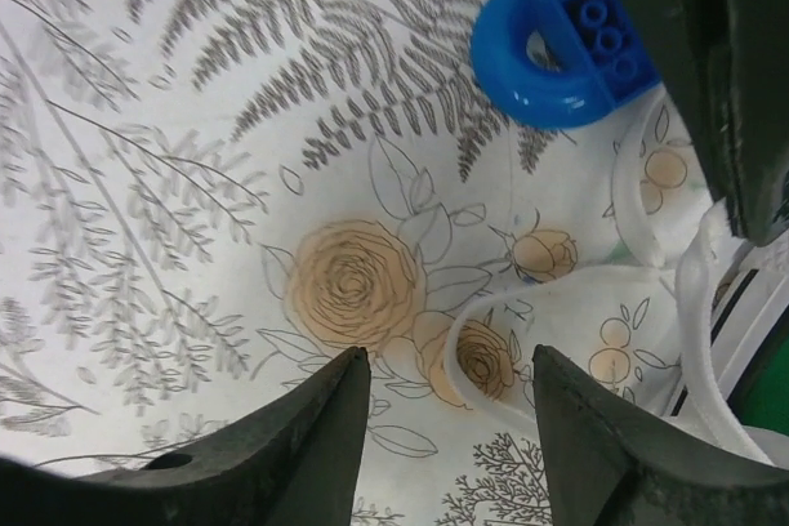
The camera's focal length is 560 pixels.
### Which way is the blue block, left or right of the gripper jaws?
right

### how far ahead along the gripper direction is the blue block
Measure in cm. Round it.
6 cm

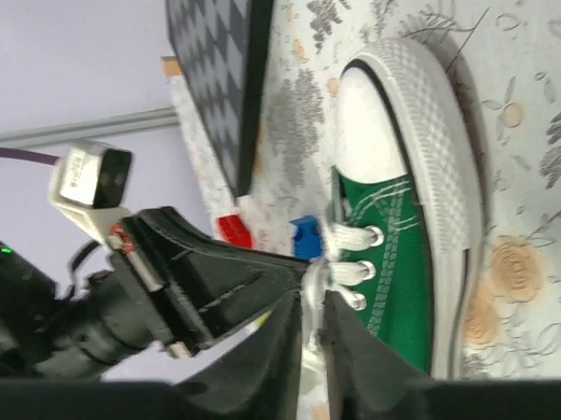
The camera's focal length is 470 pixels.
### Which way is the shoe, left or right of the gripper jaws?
right

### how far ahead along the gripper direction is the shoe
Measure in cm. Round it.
5 cm

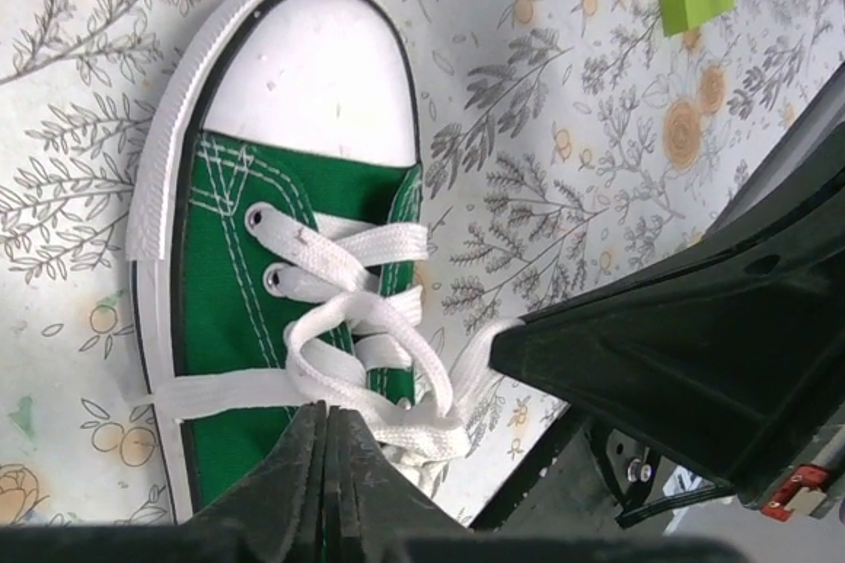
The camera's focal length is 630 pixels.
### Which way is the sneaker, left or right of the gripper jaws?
left

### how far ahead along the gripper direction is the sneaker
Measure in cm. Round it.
5 cm

